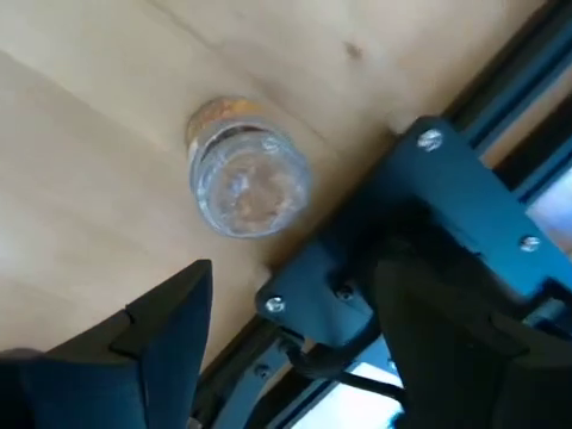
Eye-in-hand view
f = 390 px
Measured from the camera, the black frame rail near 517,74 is 175 millimetres away.
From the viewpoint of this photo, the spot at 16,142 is 146 millimetres away.
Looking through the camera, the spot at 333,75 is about 170 millimetres away.
